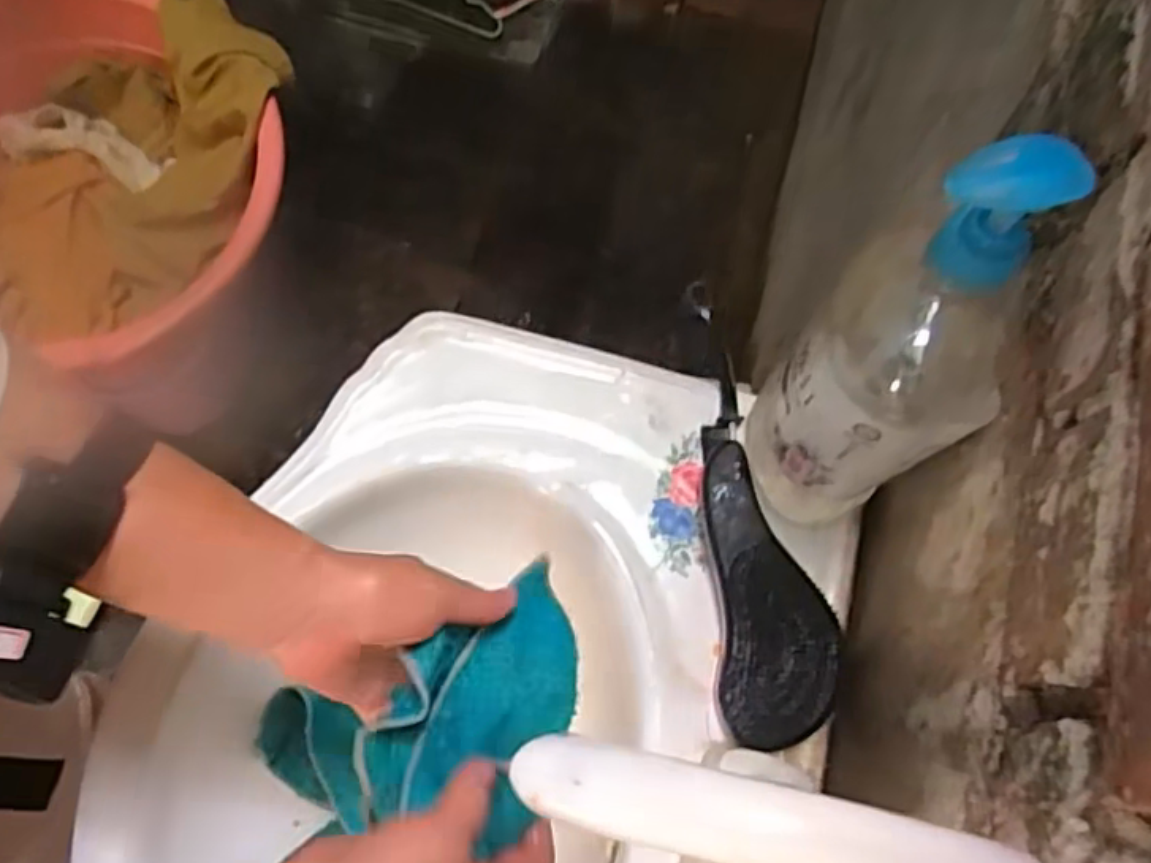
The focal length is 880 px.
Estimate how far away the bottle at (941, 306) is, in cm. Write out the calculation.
Edge pixels: (1066, 139), (787, 521)
True size: about 23.9 cm
Apparent size = sqrt((1066 - 787)^2 + (521 - 139)^2) = 473 px
Distance from the camera = focal length * true size / apparent size = 880 * 23.9 / 473 = 44.5 cm
